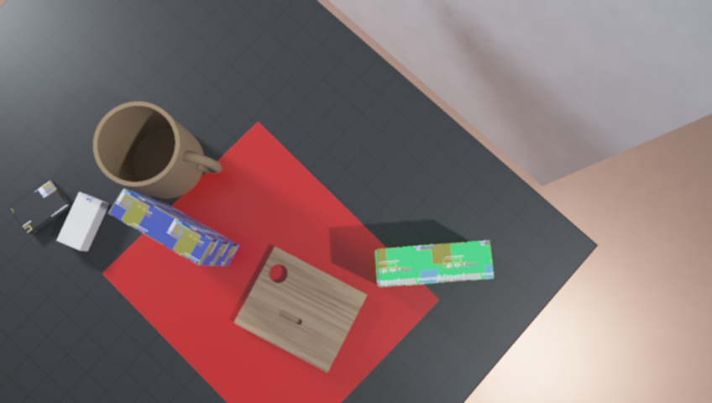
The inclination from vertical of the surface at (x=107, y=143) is 0°.
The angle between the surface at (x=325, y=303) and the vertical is 90°.
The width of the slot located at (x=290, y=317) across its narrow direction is 0.7 cm.
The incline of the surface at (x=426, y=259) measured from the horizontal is 0°.
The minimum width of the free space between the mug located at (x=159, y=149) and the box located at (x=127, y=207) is 0.6 cm.
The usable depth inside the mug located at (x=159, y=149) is 10.3 cm.
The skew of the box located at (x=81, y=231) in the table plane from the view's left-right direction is 68°.
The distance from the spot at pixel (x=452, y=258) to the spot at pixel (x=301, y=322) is 19.0 cm.
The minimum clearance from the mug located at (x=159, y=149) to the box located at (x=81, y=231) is 3.9 cm.
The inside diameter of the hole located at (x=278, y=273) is 2.1 cm.
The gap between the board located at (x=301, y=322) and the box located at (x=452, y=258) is 1.6 cm.
